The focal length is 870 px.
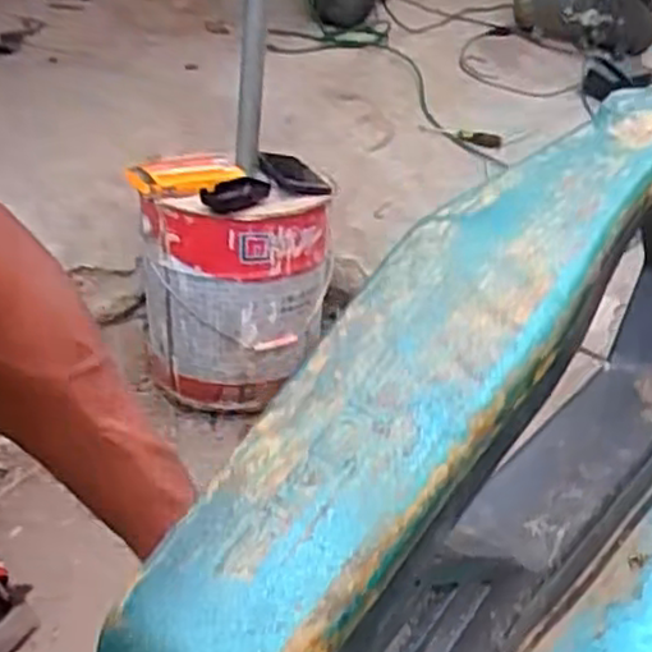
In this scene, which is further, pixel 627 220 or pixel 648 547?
pixel 648 547

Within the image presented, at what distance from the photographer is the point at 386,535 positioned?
0.192 metres

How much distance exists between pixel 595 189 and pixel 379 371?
0.293 feet

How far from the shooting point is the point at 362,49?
94.22 inches

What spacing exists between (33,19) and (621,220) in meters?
2.473

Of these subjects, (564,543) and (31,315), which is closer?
(564,543)

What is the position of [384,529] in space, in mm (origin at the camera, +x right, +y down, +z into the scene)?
(13, 46, 193)

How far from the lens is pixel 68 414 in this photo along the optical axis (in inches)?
18.44

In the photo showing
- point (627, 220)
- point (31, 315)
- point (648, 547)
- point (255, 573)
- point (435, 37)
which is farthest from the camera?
point (435, 37)

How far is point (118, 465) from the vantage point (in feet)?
1.551

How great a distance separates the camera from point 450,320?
222 mm

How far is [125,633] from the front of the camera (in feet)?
0.639

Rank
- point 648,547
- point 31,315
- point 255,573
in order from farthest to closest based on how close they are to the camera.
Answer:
point 31,315 → point 648,547 → point 255,573

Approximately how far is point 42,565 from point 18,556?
0.039 m

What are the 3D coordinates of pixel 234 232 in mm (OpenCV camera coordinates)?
(-125, -130, 1274)

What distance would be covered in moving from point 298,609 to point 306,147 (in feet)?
6.233

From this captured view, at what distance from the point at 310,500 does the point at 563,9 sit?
2595 millimetres

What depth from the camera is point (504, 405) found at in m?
0.208

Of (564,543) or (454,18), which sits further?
(454,18)

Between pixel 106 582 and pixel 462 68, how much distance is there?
1852mm

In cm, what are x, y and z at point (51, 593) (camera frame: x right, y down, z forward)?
(-35.4, 35.0, 116.0)

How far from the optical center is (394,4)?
108.93 inches

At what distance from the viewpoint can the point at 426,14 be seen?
2720 millimetres
